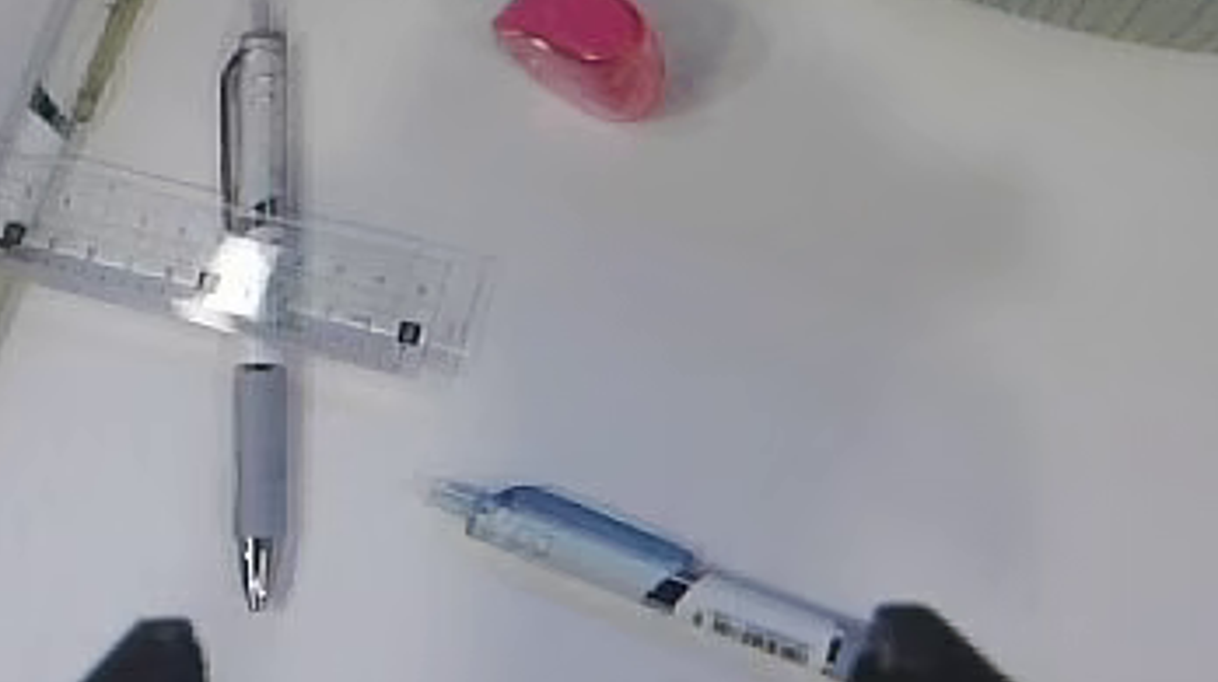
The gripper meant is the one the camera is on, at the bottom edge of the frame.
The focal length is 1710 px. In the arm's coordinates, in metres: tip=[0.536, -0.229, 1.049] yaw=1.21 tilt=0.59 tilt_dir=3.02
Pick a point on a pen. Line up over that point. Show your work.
Pen: at (673, 589)
Spot straight below the gripper: (679, 589)
Offset right in the picture ≈ -0.001 m
Offset up in the picture ≈ 0.000 m
Picture right, in the arm's axes = (cos(yaw), sin(yaw)) = (cos(1.21), sin(1.21)) = (0.353, 0.936)
Picture up, in the arm's axes = (-sin(yaw), cos(yaw)) = (-0.936, 0.353)
Move = offset right × picture right + offset up × picture up = -0.001 × (0.353, 0.936) + 0.000 × (-0.936, 0.353) = (0.000, -0.001) m
Target = tip + move = (0.536, -0.229) + (0.000, -0.001) = (0.536, -0.230) m
Length of the move = √(0.000² + (-0.001)²) = 0.001 m
Lined up before the move (within 0.02 m)? 0.001 < 0.02, so yes
